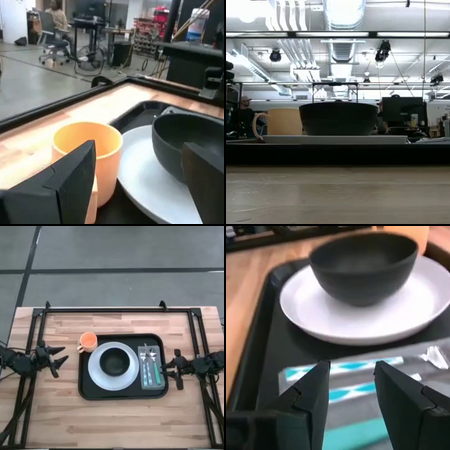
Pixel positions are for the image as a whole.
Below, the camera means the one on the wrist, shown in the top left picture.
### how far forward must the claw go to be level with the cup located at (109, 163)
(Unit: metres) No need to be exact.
0.10 metres

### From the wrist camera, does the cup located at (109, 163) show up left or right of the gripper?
left

